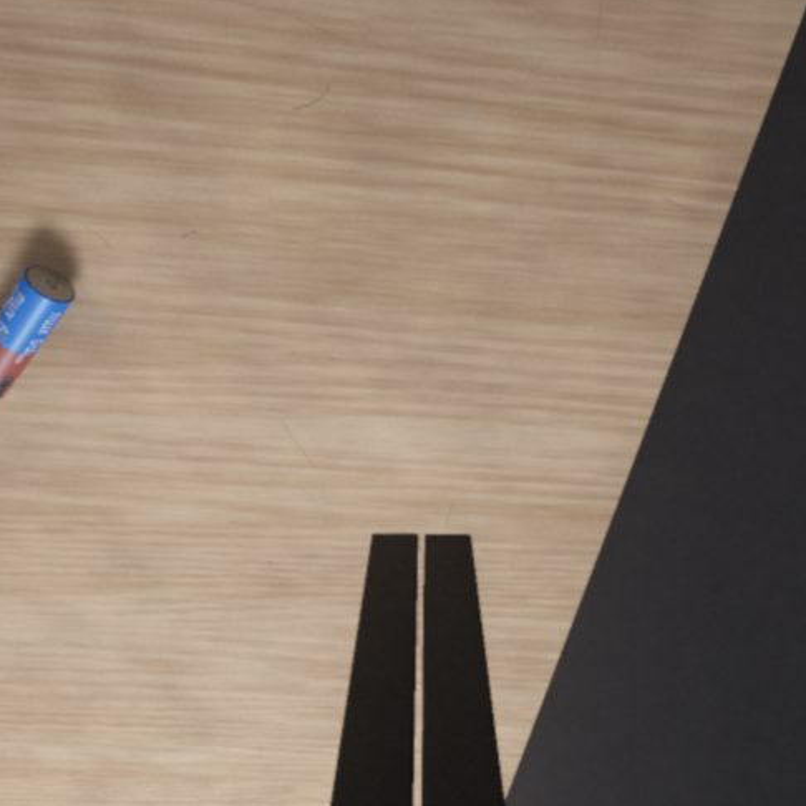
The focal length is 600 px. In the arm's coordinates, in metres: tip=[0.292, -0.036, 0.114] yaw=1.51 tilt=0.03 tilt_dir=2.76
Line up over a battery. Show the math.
Battery: at (17, 332)
Spot straight below the gripper: (420, 260)
Error right in the picture ≈ -0.158 m
Error up in the picture ≈ -0.024 m
Picture right, in the arm's axes = (cos(yaw), sin(yaw)) = (cos(1.51), sin(1.51)) = (0.061, 0.998)
Picture up, in the arm's axes = (-sin(yaw), cos(yaw)) = (-0.998, 0.061)
Move = error right × picture right + error up × picture up = -0.158 × (0.061, 0.998) + (-0.024) × (-0.998, 0.061) = (0.014, -0.159) m
Target = tip + move = (0.292, -0.036) + (0.014, -0.159) = (0.306, -0.195) m
Distance to move = √(0.014² + (-0.159)²) = 0.160 m
Already lined up (within 0.02 m)? 0.160 ≥ 0.02, so no
